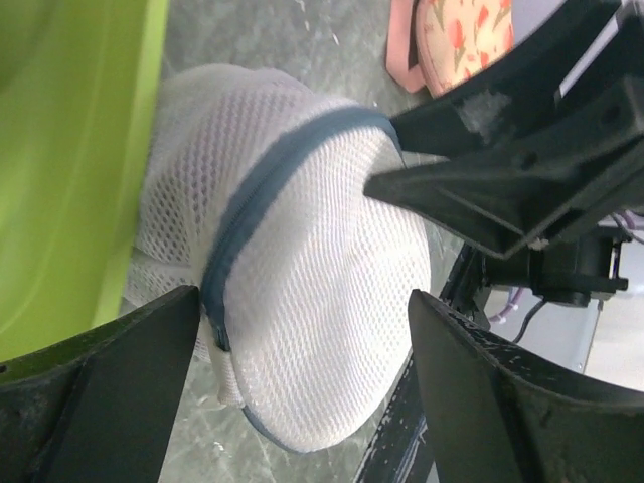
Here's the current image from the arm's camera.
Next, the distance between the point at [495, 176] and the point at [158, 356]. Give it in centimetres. approximately 14.4 cm
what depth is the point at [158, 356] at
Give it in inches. approximately 4.4 in
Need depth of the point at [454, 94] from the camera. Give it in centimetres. approximately 21.2 cm
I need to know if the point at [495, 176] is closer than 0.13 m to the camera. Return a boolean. false
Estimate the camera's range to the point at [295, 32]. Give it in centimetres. approximately 32.9 cm
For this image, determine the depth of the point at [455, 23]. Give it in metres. approximately 0.410 m
